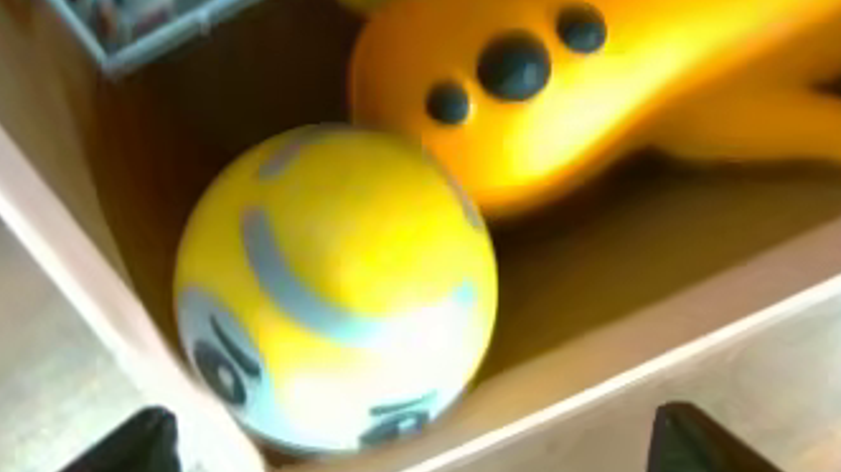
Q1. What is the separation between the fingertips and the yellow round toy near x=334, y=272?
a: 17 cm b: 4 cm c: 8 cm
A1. b: 4 cm

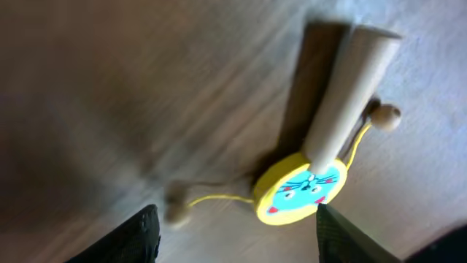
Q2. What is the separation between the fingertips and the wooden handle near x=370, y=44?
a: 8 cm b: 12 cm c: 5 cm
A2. a: 8 cm

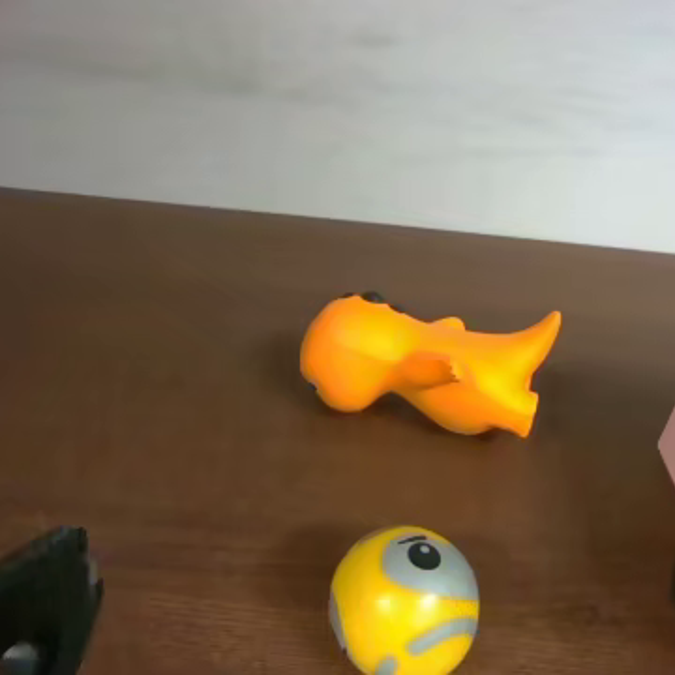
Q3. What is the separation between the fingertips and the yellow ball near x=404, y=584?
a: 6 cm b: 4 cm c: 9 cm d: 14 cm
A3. d: 14 cm

